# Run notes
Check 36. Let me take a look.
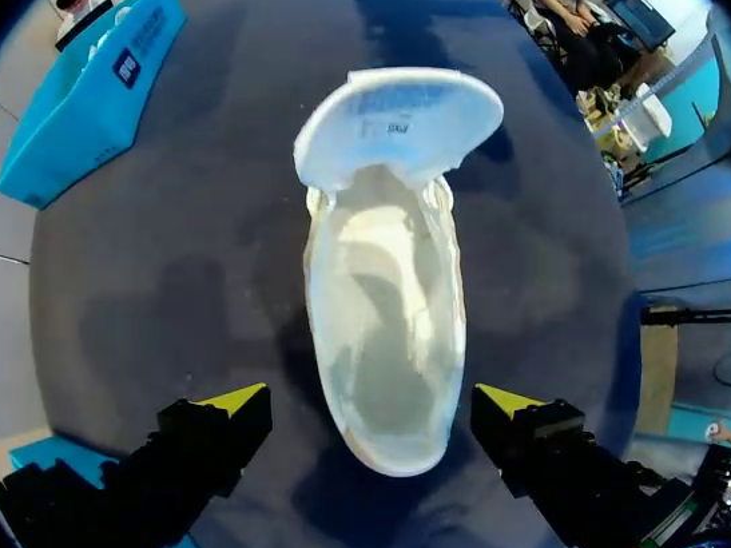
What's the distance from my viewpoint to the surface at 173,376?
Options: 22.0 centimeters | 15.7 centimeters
22.0 centimeters
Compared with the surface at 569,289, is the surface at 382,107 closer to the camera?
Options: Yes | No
Yes
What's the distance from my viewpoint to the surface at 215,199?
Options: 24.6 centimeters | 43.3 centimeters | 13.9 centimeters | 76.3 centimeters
24.6 centimeters
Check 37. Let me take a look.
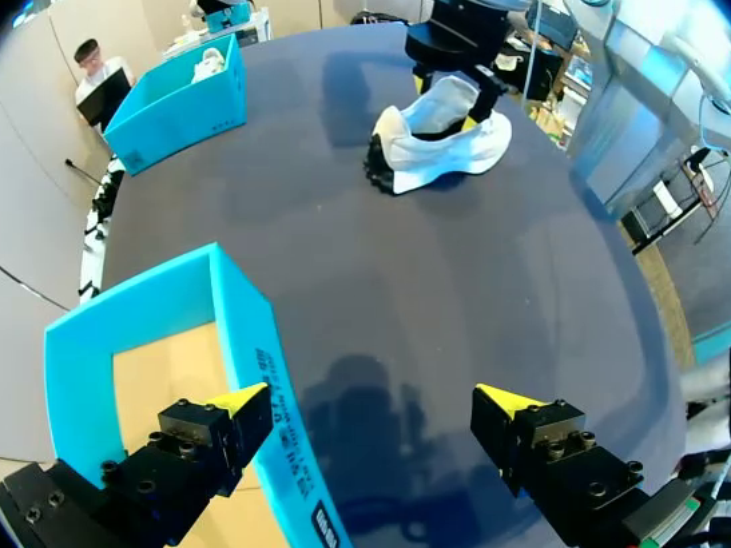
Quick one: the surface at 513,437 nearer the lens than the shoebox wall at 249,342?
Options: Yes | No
Yes
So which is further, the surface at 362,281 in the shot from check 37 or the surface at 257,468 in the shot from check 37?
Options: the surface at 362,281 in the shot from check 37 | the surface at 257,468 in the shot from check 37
the surface at 362,281 in the shot from check 37
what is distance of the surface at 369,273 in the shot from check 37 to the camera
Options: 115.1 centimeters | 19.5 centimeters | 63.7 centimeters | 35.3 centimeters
35.3 centimeters
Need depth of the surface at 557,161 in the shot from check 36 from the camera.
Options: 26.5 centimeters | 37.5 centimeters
26.5 centimeters
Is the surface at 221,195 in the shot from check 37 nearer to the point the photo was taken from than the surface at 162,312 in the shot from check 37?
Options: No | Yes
No
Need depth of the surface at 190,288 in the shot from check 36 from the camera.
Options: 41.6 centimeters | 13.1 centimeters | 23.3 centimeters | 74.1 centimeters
23.3 centimeters
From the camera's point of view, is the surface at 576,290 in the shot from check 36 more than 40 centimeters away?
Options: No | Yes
No
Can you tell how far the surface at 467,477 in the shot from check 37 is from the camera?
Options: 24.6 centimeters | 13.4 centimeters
24.6 centimeters
